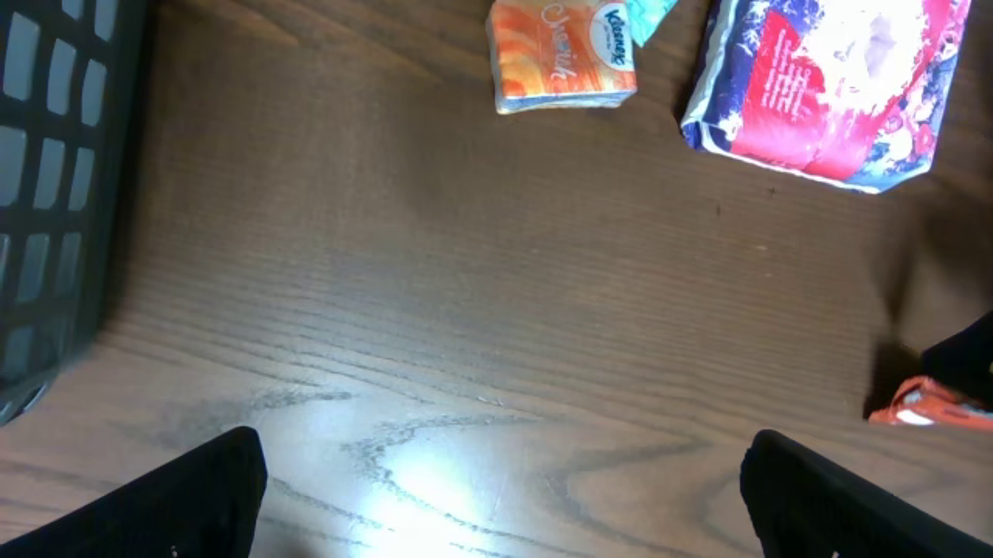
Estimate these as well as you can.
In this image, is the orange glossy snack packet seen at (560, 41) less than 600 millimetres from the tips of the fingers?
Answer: yes
